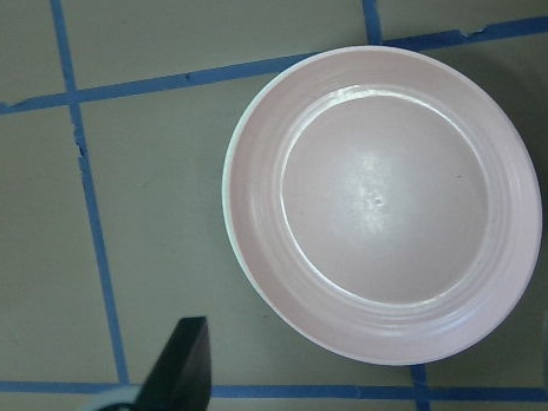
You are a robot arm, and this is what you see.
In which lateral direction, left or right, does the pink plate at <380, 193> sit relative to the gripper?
The pink plate at <380, 193>? right.
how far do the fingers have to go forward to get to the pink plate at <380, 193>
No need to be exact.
21 centimeters.
